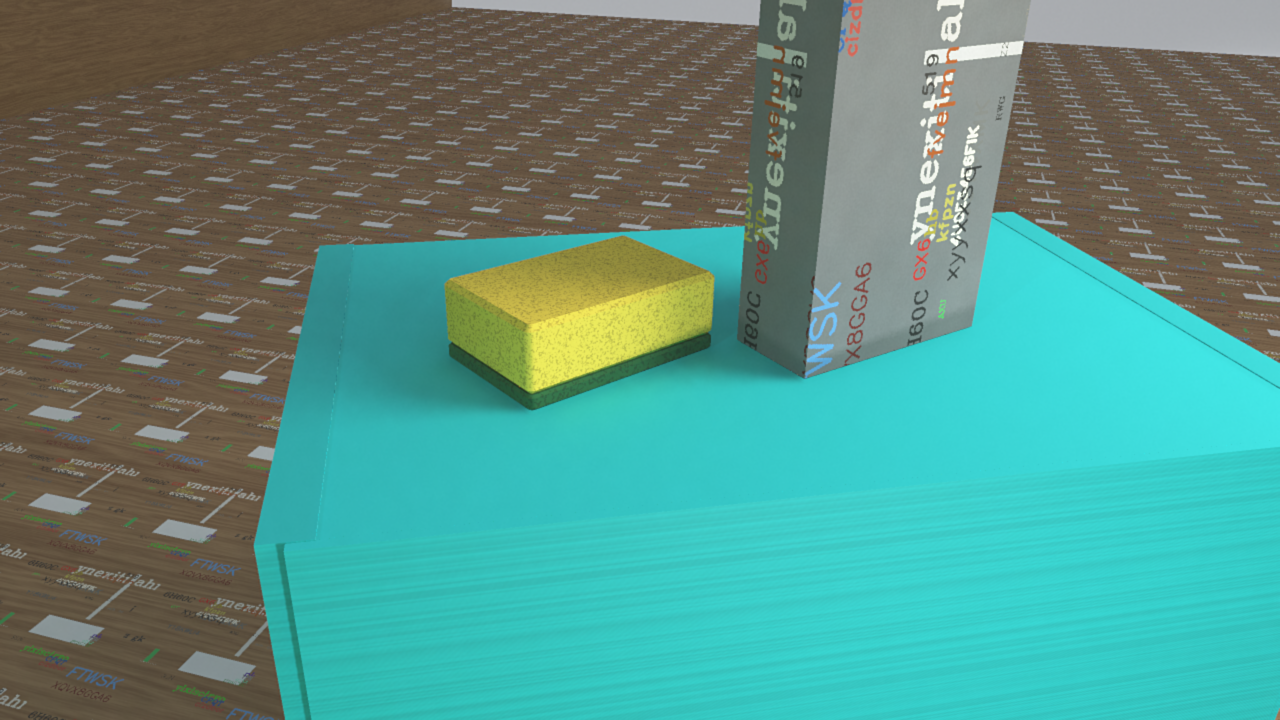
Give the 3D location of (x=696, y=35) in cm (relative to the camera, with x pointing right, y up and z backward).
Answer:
(24.7, 141.7, -437.2)

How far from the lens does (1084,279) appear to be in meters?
0.468

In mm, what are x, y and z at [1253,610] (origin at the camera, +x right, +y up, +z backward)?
(224, -92, -366)

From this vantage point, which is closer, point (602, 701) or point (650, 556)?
point (650, 556)

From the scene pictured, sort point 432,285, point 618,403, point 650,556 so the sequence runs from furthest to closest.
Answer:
point 432,285 → point 618,403 → point 650,556

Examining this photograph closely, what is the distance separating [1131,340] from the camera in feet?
1.336

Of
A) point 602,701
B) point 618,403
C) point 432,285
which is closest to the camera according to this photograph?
point 602,701

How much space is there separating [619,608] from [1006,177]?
232.5cm

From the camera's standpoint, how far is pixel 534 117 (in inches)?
112.79

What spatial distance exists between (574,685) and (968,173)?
0.233 m

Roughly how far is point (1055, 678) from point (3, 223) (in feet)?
7.005

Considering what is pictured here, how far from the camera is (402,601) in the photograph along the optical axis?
0.938 ft

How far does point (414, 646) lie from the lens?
0.294 meters

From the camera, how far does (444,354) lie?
1.254 ft

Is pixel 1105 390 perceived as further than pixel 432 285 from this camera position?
No

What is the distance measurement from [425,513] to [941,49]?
23.0cm

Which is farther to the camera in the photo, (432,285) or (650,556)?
(432,285)

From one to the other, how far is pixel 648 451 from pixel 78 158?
2499 mm

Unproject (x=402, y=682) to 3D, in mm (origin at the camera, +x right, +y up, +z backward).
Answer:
(-71, -96, -299)

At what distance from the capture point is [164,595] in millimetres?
969

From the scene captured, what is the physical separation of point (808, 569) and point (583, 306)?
0.115 m

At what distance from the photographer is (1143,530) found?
13.24 inches

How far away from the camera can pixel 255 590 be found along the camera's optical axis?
0.979m
